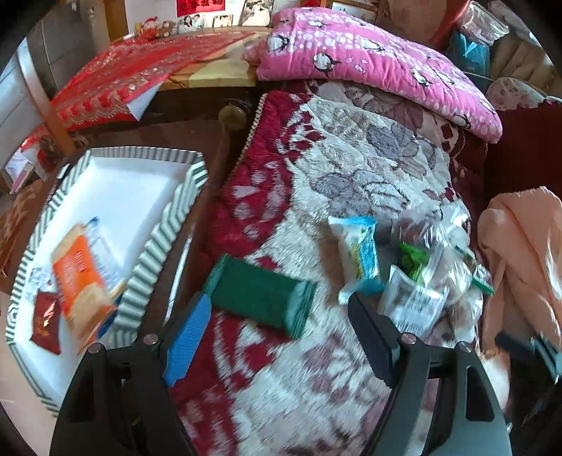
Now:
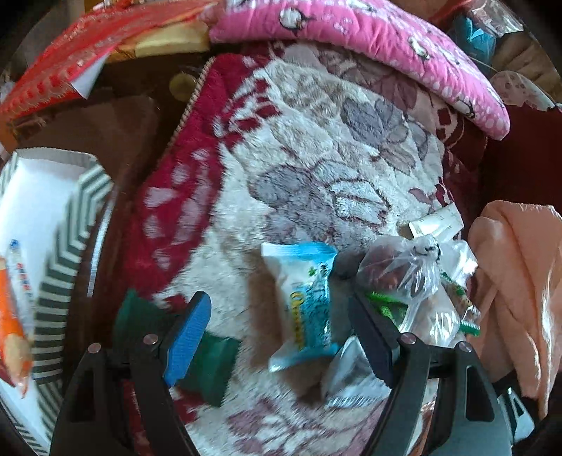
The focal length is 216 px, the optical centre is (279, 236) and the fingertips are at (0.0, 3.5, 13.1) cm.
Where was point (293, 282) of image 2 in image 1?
[352, 237]
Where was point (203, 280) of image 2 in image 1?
[286, 243]
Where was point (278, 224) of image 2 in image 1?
[336, 206]
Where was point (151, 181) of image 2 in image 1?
[233, 181]
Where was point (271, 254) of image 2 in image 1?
[335, 222]
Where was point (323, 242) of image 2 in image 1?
[367, 216]
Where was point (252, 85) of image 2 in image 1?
[300, 117]
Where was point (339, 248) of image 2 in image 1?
[377, 221]
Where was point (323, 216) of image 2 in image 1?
[364, 203]
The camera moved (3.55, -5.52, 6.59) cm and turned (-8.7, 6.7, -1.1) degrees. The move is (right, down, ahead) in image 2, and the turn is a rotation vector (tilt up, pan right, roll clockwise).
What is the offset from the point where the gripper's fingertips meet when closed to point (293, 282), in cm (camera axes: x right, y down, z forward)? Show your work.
Match in image 1: (352, 237)
Lens distortion: small
Corrected for the turn = (352, 237) rotated by (8.7, -6.7, 1.1) degrees = (326, 206)
Disparity in y = 206 - 282 = -76 px
Pixels from centre = 206 - 236 = -30 px
Depth = (focal length * move down - pixels from centre * move ahead) / disparity = (216 * (-5.52) - (-30) * 6.59) / (-76) = (-1192.32 - (-197.7)) / (-76) = -994.62 / (-76) = 13.1 cm
Right of the camera = (x - centre x) * depth / focal length = (293 - 279) * 13.1 / 216 = 0.8 cm
Down from the camera = (y - centre y) * depth / focal length = (282 - 236) * 13.1 / 216 = 2.8 cm
From the fingertips = (right, down, depth) - fingertips = (0.8, 2.8, 13.1) - (0.0, 3.5, 13.1) = (0.8, -0.7, 0.0) cm
Would closing now pinch that exact spot? yes
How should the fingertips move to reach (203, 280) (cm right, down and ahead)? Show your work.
Match in image 1: (286, 243)
Lens distortion: small
Corrected for the turn = (286, 243) rotated by (8.7, -6.7, 1.1) degrees = (261, 210)
Disparity in y = 210 - 280 = -70 px
Pixels from centre = 210 - 236 = -26 px
Depth = (focal length * move down - pixels from centre * move ahead) / disparity = (216 * (-5.52) - (-26) * 6.59) / (-70) = (-1192.32 - (-171.34)) / (-70) = -1020.98 / (-70) = 14.6 cm
Right of the camera ≈ -5.5 cm
Down from the camera ≈ 3.1 cm
From the fingertips = (right, down, depth) - fingertips = (-5.5, 3.1, 14.6) - (0.0, 3.5, 13.1) = (-5.5, -0.4, 1.5) cm
Would closing now pinch that exact spot? no
